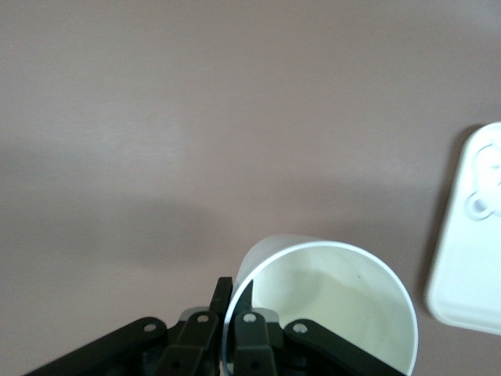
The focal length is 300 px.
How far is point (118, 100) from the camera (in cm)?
31.5
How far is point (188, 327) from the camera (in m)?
0.115
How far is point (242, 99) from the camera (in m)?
0.317
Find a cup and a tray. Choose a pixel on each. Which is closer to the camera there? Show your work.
Cup: at (329, 306), depth ≈ 18.8 cm
Tray: at (470, 259), depth ≈ 33.0 cm
Compare the depths: 18.8 < 33.0
Answer: cup
